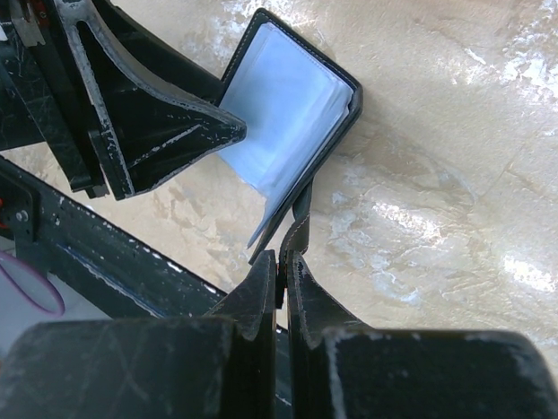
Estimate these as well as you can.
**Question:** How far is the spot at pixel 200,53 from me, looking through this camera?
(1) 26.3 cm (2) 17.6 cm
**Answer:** 1

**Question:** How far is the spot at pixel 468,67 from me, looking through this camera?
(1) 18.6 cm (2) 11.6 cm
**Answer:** 1

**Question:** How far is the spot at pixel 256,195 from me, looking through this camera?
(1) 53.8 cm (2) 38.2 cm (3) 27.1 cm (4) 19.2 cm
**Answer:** 3

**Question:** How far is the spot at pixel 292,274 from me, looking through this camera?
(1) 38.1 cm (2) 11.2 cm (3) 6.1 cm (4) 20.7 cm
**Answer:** 2

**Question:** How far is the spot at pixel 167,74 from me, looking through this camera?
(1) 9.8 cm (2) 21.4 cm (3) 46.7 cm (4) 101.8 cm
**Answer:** 2

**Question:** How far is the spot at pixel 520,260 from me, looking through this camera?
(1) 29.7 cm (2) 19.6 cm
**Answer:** 2

